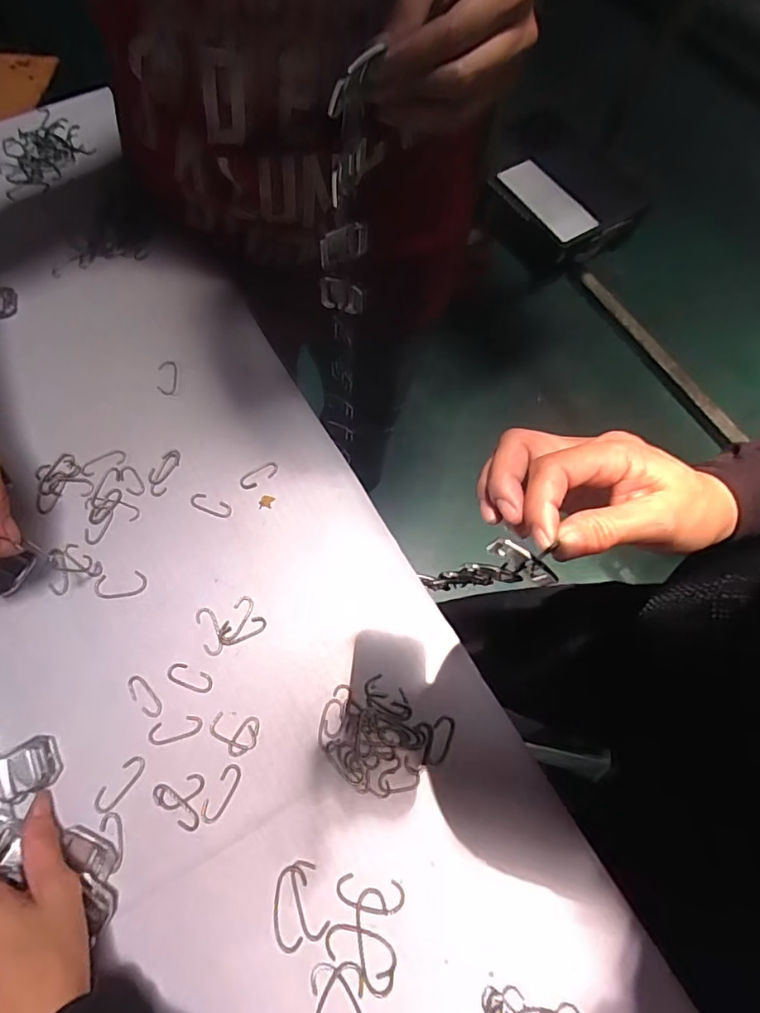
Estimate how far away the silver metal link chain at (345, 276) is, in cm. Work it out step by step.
Edge pixels: (371, 43), (348, 459)
Actual span: about 34.4 cm
Apparent span = sqrt((371 - 348)^2 + (459 - 43)^2) = 417 px
Focal length: about 520 px
Depth = focal length * actual span / apparent span = 520 * 34.4 / 417 = 42.9 cm
